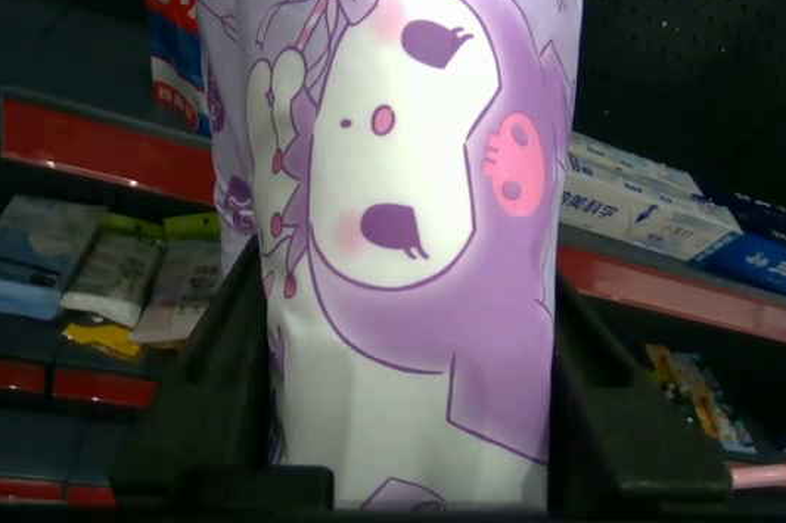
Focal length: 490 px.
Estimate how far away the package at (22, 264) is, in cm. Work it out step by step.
Physical size ≈ 18.3 cm
Opposite edges: (0, 312), (53, 200)
Apparent size = √((53 - 0)² + (312 - 200)²) = 124 px
Depth = focal length · physical size / apparent size = 490 · 18.3 / 124 = 72.3 cm
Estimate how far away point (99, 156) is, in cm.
36.4
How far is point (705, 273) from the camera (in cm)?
51.6
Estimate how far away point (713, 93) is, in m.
0.75
